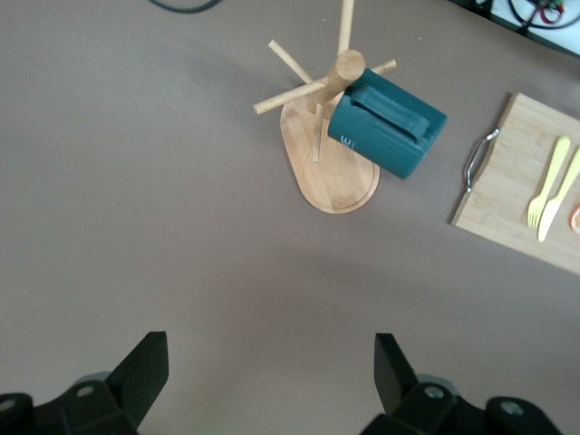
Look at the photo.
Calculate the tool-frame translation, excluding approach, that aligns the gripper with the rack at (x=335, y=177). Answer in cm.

Right: 8.1 cm, up: 9.8 cm

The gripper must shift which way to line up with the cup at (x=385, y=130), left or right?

Right

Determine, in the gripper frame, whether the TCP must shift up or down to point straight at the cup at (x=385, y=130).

Up

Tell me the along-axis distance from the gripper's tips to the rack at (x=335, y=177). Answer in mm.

About 431 mm

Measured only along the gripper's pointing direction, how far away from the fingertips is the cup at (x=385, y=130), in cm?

About 17.5 cm

